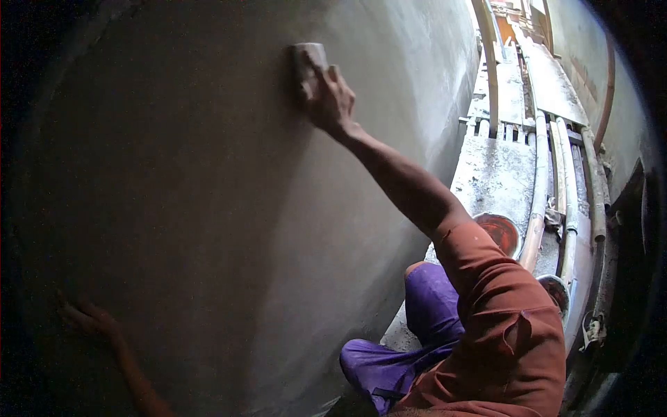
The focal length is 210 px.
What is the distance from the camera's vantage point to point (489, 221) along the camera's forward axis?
642mm

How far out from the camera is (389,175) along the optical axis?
36.9 cm

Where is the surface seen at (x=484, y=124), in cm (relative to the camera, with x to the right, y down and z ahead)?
(95.3, -56.4, 99.2)

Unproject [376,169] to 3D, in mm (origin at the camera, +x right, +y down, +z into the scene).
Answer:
(82, -83, 379)

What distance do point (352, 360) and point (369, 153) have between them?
616mm

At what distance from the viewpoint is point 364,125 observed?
25.79 inches

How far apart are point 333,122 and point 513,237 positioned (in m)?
0.739

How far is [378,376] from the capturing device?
48.7cm

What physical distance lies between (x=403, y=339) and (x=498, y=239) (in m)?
0.562

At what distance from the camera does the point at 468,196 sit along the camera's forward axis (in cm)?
86.2

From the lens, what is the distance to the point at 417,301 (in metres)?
0.557

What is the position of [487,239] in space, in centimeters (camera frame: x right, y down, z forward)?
(21.1, 3.3, 23.2)

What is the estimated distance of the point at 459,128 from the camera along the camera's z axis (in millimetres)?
1269

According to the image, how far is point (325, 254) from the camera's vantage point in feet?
2.030

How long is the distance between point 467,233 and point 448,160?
1.222 m

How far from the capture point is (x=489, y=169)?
33.50 inches

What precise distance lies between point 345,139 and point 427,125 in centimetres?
64.5
